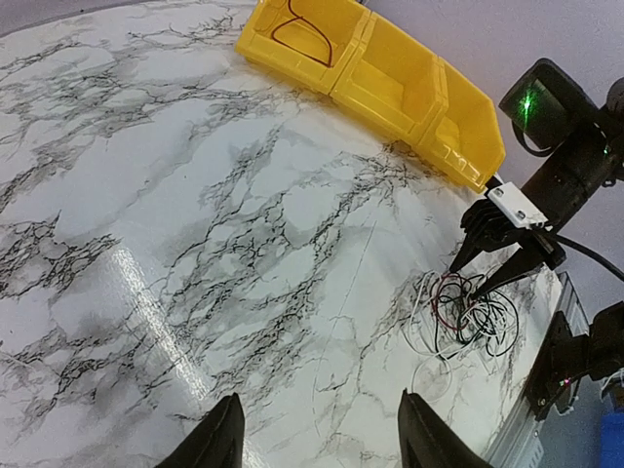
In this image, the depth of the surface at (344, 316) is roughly 277 mm.
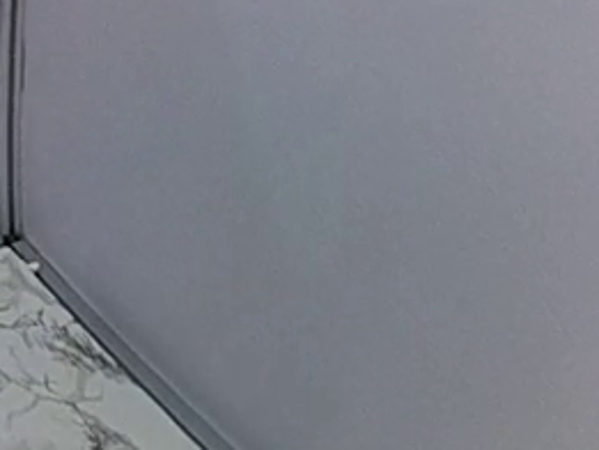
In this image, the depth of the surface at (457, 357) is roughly 523 mm.
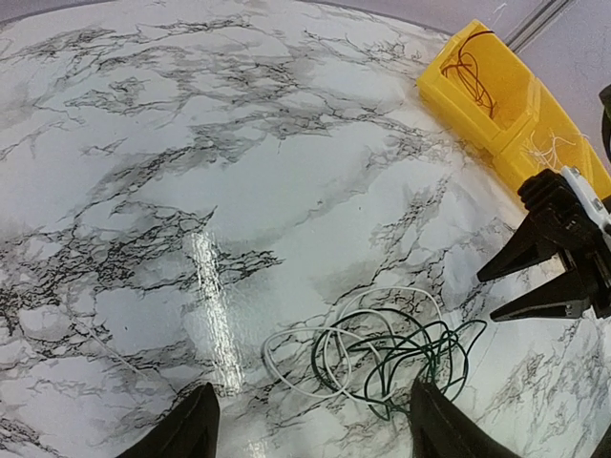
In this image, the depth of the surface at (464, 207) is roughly 297 mm.
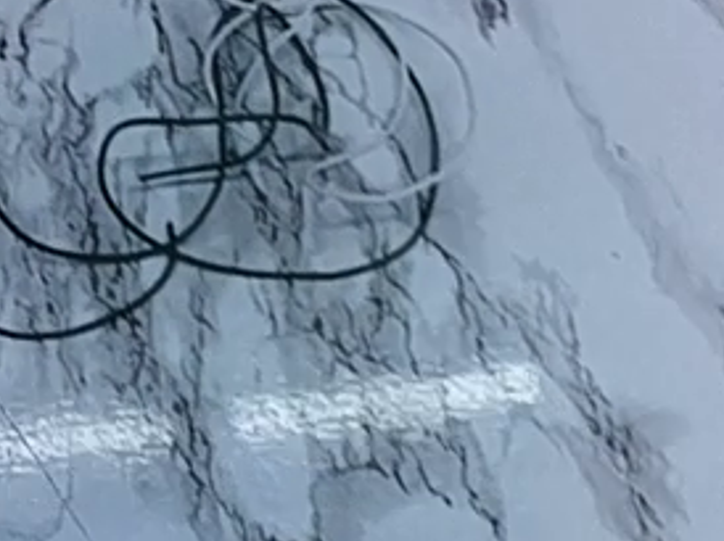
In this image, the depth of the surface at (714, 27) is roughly 297 mm.
